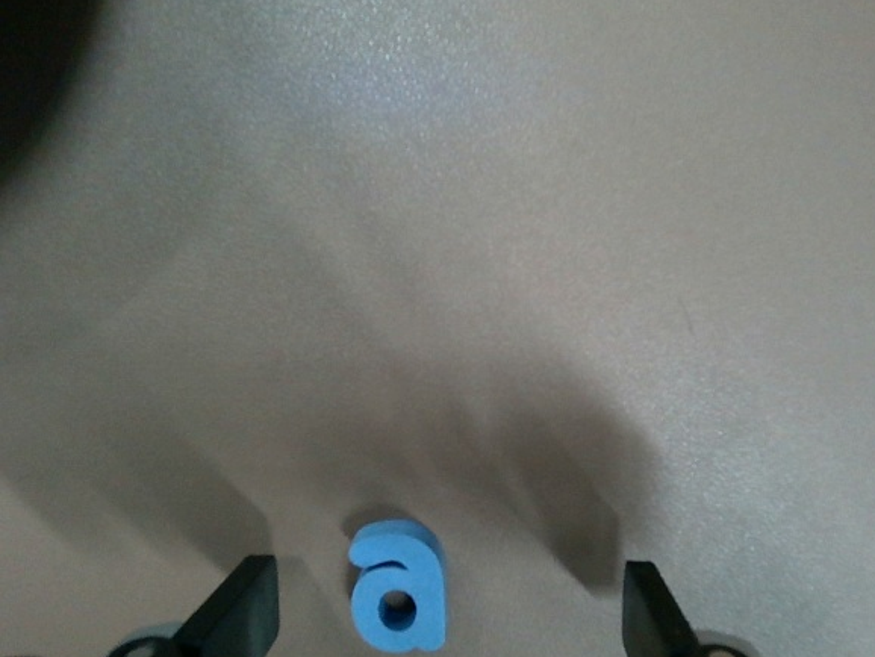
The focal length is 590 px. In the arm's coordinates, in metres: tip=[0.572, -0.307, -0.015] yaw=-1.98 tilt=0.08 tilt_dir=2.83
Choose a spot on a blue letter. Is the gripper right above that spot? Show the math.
Blue letter: pixel (398, 603)
Where the gripper would land: (452, 588)
Gap right in the picture ≈ -0.014 m
Gap up in the picture ≈ 0.002 m
Picture right, in the arm's axes = (cos(yaw), sin(yaw)) = (cos(-1.98), sin(-1.98)) = (-0.398, -0.917)
Picture up, in the arm's axes = (-sin(yaw), cos(yaw)) = (0.917, -0.398)
Move = gap right * picture right + gap up * picture up = -0.014 * (-0.398, -0.917) + 0.002 * (0.917, -0.398) = (0.007, 0.012) m
Target = tip + move = (0.572, -0.307) + (0.007, 0.012) = (0.579, -0.295) m
Length of the move = sqrt(0.007^2 + 0.012^2) = 0.014 m
Lined up (within 0.02 m)? 0.014 < 0.02, so yes
